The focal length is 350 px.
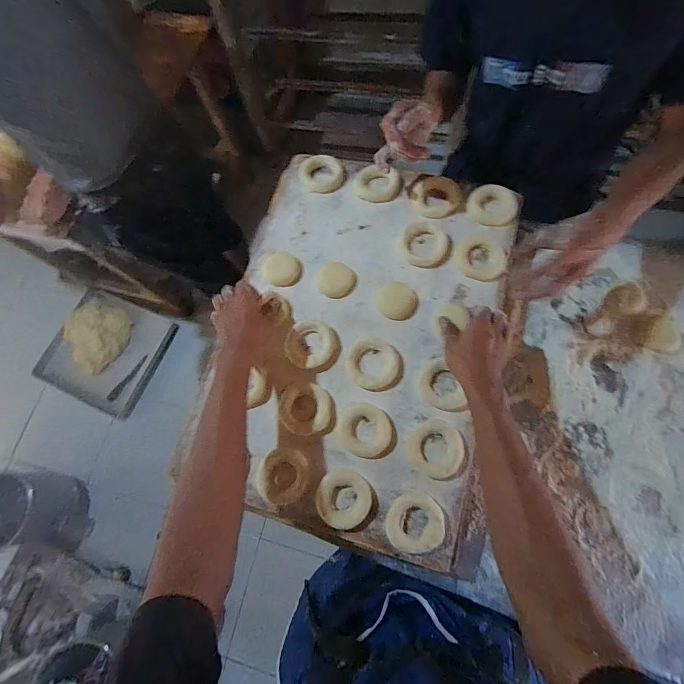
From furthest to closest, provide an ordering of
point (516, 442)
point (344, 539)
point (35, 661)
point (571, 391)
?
point (35, 661), point (571, 391), point (344, 539), point (516, 442)

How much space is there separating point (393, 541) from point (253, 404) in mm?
268

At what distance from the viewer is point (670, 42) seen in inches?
17.36

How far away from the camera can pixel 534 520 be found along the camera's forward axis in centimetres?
35.8

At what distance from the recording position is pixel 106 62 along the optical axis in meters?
0.69

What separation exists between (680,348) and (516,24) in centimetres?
55.0

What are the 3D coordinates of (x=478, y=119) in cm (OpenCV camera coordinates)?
(24.5, -40.0, 63.4)

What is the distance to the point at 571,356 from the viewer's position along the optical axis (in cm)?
57.4

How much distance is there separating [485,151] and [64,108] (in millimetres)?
794

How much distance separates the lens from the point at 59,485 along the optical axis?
1412 millimetres

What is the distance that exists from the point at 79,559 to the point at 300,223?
171.7 centimetres

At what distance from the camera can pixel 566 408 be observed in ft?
1.81

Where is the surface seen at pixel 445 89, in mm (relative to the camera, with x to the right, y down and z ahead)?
(185, -449, 628)

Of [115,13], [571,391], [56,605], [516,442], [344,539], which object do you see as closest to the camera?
[516,442]

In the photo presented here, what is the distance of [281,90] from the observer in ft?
5.10

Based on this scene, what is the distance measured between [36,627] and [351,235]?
6.371 feet

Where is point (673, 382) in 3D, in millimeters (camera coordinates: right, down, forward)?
(518, 64, 551)

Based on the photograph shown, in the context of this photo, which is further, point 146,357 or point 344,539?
point 146,357

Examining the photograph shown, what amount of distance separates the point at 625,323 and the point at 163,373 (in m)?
1.66

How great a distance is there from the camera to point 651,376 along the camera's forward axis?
1.821 feet

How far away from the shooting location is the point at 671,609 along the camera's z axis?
0.48 meters

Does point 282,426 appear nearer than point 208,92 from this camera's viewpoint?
Yes
